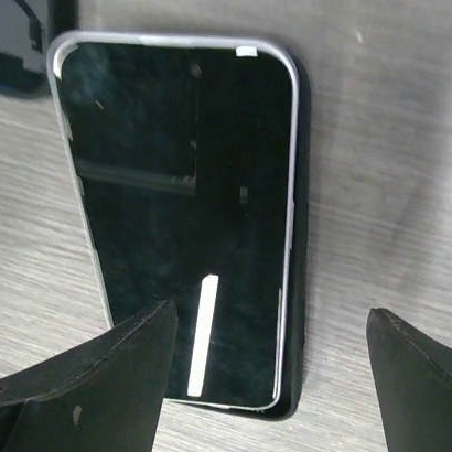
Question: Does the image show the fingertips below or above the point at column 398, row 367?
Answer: above

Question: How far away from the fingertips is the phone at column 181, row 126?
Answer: about 6.9cm

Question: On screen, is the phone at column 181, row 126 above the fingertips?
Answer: yes

